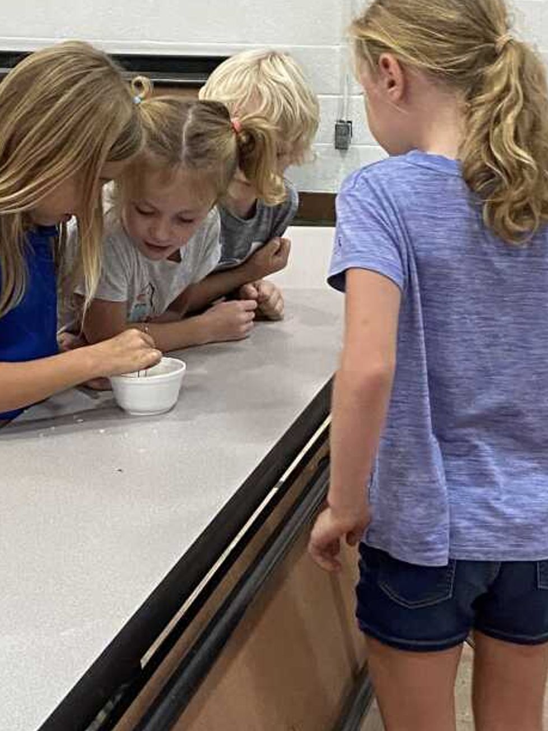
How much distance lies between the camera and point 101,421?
76.6 inches

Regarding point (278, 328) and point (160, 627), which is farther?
point (278, 328)

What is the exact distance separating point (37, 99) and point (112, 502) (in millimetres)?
533

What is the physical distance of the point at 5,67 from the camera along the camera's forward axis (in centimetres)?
658

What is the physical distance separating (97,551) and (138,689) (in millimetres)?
185

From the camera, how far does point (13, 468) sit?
1762mm

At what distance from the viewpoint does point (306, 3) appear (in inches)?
250

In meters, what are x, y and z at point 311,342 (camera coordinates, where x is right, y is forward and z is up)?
(0.06, 2.35, 0.04)

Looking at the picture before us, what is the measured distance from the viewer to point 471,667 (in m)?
2.66

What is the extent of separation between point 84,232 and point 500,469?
2.26 feet

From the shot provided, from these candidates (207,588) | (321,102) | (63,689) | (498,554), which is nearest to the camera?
(63,689)

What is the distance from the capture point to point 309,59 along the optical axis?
21.1ft

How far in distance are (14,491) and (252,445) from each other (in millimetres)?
331

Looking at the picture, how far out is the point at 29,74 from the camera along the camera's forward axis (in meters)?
1.85

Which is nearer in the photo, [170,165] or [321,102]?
[170,165]

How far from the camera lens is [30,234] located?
6.28 ft

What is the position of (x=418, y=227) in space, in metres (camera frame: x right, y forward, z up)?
(0.15, 1.49, 0.14)

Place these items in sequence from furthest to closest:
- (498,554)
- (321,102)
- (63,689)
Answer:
(321,102), (498,554), (63,689)

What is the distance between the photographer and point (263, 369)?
2202 millimetres

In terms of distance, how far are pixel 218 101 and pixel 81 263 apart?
14.5 inches

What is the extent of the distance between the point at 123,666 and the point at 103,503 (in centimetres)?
34

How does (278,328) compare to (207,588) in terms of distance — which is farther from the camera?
(278,328)

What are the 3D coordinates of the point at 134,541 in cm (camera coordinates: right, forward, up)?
(-15, 155, -19)
